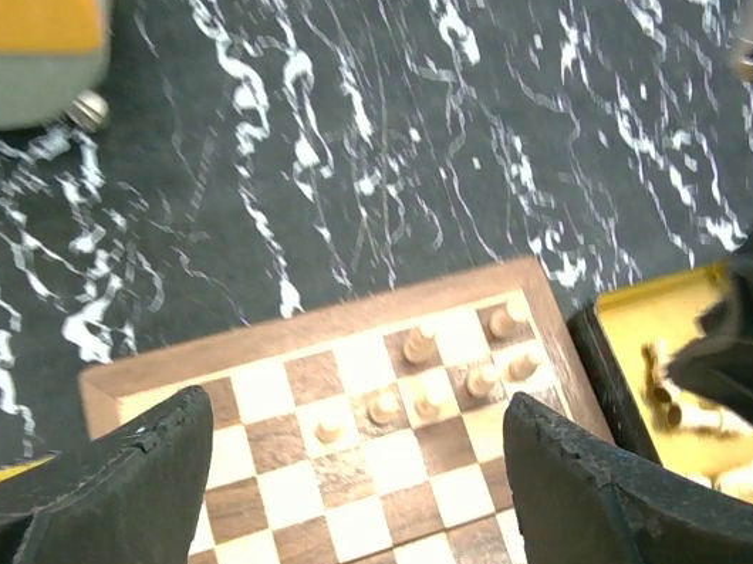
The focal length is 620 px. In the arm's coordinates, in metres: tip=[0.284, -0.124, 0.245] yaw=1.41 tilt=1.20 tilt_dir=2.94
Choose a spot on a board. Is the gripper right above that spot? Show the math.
Board: pixel (340, 490)
Spot straight below the gripper: (321, 477)
Gap right in the picture: about 0.011 m
Gap up in the picture: about -0.006 m
Picture right, in the arm's axes = (cos(yaw), sin(yaw)) = (cos(1.41), sin(1.41)) = (0.160, 0.987)
Picture up, in the arm's axes = (-sin(yaw), cos(yaw)) = (-0.987, 0.160)
Move = gap right * picture right + gap up * picture up = 0.011 * (0.160, 0.987) + (-0.006) * (-0.987, 0.160) = (0.008, 0.010) m
Goal = tip + move = (0.284, -0.124) + (0.008, 0.010) = (0.292, -0.114) m
Length of the move = sqrt(0.008^2 + 0.010^2) = 0.013 m
Lined up (within 0.02 m)? 0.013 < 0.02, so yes
